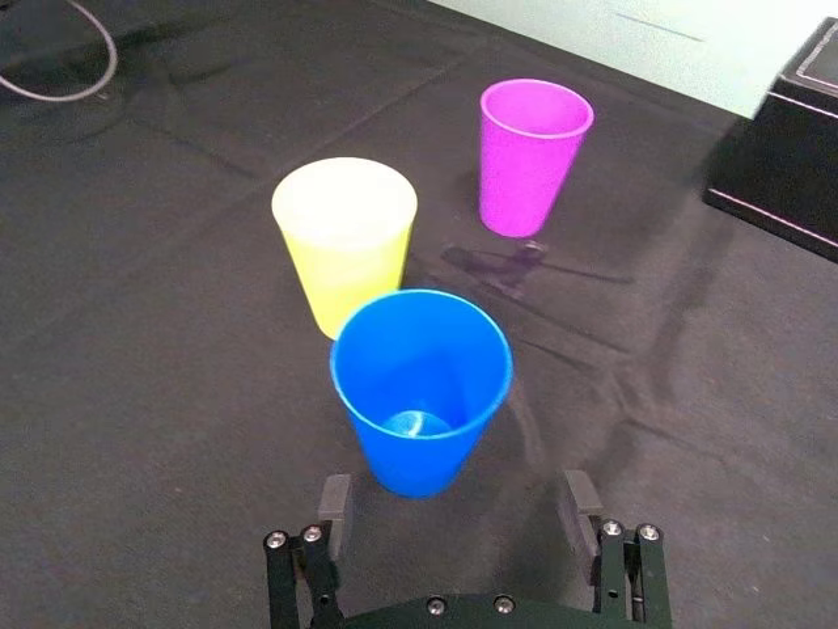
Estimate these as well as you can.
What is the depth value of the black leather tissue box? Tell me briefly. Looks like 12.9 inches.
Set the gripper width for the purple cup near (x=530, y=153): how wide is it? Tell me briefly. Probably around 2.2 inches.
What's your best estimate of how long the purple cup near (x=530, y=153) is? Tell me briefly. Roughly 3.7 inches.
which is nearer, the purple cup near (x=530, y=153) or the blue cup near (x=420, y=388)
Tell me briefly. The blue cup is in front.
